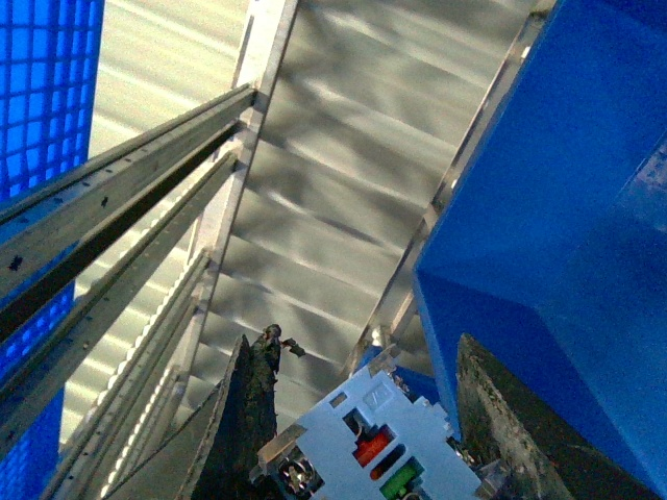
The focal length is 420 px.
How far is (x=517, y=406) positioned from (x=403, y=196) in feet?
2.824

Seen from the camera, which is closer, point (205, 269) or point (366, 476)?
point (366, 476)

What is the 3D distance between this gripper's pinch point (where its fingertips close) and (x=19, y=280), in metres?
0.247

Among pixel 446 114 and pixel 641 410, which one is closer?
pixel 641 410

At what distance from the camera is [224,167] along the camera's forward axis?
82.6 cm

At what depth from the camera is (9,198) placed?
258 mm

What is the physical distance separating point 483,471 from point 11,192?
0.320m

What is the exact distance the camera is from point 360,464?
0.073 metres

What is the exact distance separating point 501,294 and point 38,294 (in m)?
0.445

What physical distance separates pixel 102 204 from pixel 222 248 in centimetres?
64.2

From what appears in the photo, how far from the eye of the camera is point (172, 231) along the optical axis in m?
0.593

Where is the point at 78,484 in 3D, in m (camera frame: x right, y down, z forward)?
(-0.326, 0.295, 0.525)

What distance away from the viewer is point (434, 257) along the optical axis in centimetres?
45.5

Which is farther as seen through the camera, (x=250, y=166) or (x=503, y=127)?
(x=250, y=166)

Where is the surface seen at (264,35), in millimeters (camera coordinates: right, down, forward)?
(-134, -420, 790)

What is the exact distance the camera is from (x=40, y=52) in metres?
0.252

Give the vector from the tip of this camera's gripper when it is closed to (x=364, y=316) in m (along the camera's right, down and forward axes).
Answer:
(0.068, 0.131, 0.935)

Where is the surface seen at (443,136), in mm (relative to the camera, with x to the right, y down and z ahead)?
(226, -243, 853)

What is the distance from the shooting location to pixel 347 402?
7.7 cm

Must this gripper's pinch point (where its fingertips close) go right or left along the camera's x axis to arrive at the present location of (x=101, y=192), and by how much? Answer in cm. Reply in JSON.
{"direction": "left", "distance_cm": 18.7}

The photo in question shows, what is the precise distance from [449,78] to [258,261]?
1.903 ft

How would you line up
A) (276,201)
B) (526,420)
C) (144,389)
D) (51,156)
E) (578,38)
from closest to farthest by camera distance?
(526,420) → (51,156) → (578,38) → (144,389) → (276,201)

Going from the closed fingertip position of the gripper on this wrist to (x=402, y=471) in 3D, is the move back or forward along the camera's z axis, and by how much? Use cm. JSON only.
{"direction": "back", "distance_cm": 2.8}

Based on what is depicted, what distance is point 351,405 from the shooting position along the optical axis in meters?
0.076

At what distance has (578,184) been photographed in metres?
0.430

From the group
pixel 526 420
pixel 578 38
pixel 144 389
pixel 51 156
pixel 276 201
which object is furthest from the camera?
pixel 276 201

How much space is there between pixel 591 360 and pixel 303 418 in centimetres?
42.7
